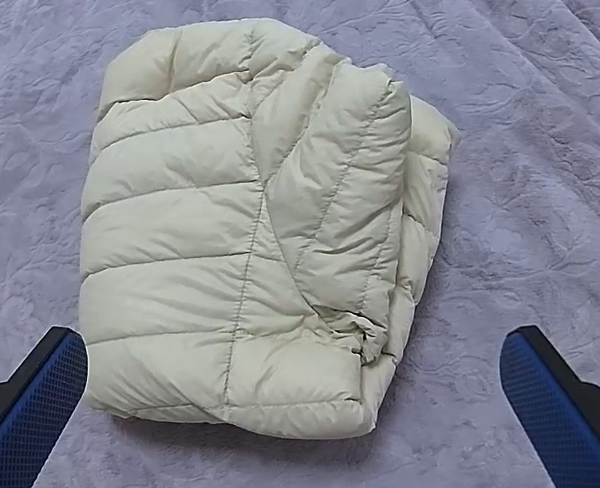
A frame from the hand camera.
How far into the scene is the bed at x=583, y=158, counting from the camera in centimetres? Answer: 30.2
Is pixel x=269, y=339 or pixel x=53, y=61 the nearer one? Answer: pixel x=269, y=339
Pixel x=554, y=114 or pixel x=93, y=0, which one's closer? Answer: pixel x=554, y=114
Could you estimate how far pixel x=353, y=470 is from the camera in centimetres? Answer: 28.5
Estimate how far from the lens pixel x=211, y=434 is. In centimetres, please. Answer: 30.6
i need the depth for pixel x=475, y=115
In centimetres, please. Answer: 32.5
